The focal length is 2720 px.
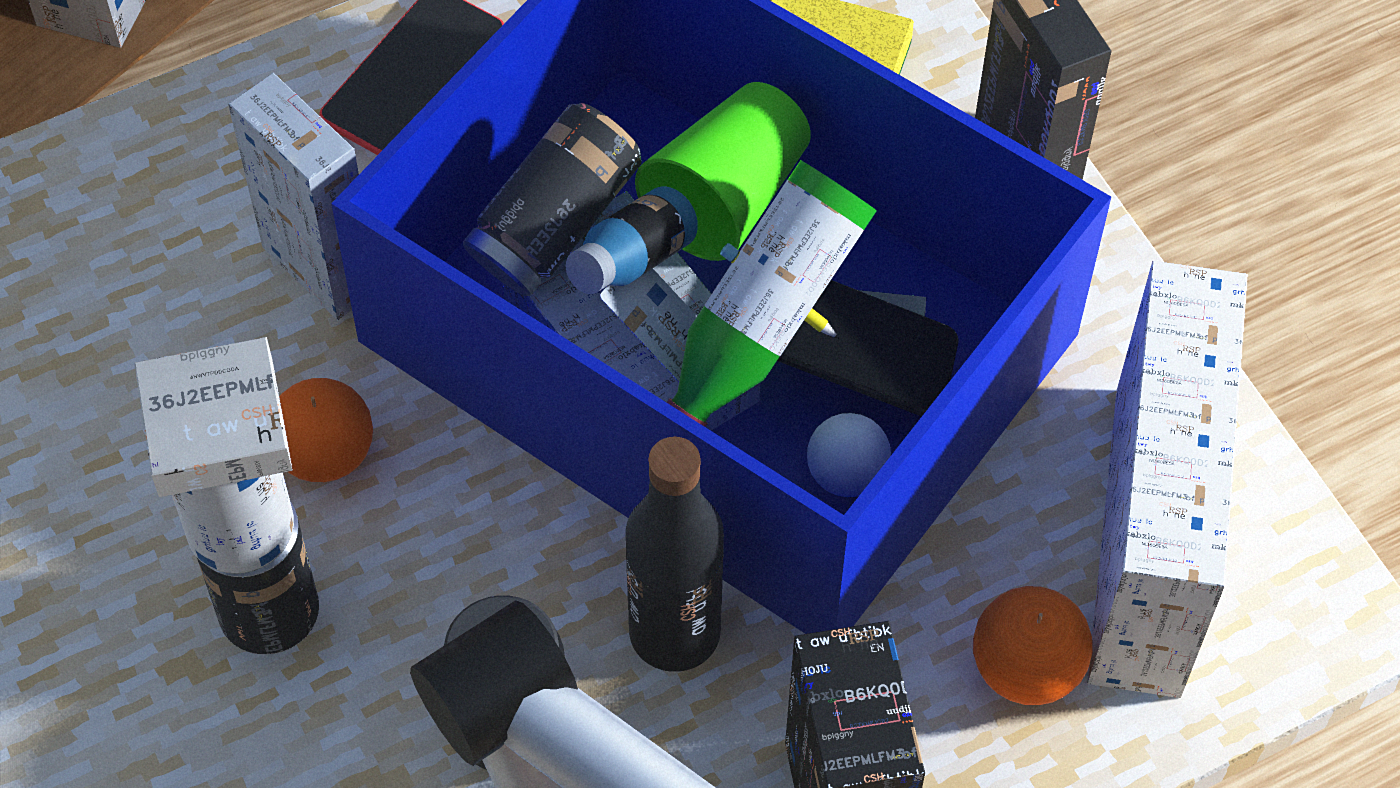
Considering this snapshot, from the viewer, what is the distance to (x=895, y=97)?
1801 mm

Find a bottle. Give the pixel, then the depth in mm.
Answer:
(674, 563), 1636 mm

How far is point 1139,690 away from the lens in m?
1.754

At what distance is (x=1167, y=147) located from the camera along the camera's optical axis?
2.743 meters

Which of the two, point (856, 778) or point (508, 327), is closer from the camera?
point (856, 778)

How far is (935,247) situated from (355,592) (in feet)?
1.546

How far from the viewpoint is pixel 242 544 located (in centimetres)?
162.4

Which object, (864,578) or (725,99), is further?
(725,99)

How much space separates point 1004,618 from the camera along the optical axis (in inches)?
67.37

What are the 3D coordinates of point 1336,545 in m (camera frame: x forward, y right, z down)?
(1.812, 0.424, 0.101)

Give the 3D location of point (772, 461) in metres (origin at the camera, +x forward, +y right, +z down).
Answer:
(1.837, 0.049, 0.046)

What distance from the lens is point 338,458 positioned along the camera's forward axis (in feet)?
5.866

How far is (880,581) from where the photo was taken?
5.828 ft

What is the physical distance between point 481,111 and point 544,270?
124 millimetres

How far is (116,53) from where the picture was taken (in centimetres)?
278.6

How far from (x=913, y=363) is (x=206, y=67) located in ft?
1.905

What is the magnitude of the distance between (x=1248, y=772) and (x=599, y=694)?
33.96 inches

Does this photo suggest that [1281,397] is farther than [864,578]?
Yes
